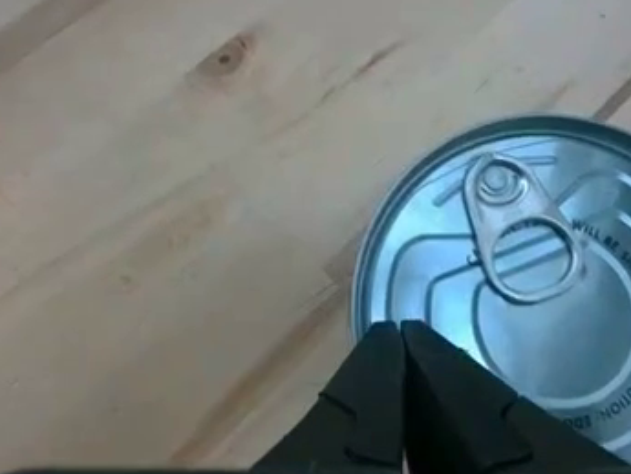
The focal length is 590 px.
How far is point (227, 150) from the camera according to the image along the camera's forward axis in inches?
6.19

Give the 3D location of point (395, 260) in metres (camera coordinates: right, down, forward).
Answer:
(0.020, 0.006, 0.143)

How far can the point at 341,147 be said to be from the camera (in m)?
0.158

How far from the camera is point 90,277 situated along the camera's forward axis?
0.149m

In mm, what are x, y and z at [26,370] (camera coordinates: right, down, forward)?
(-68, 32, 143)

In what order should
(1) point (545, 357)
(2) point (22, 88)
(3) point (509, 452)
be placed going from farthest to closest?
(2) point (22, 88) > (1) point (545, 357) > (3) point (509, 452)

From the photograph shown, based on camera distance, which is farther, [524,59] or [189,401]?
[524,59]

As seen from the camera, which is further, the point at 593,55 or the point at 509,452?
the point at 593,55

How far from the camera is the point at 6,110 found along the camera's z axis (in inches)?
6.27

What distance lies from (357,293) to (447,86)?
64 millimetres

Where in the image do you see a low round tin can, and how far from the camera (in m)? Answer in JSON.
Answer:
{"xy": [617, 301], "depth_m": 0.140}

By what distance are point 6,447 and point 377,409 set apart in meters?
0.108

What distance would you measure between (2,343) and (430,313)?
4.03 inches

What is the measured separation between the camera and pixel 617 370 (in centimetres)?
13.7

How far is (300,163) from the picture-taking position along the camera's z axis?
0.157m

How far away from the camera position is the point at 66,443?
139 millimetres

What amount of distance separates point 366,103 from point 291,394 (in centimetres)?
7.9

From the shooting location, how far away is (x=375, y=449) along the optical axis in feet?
0.201
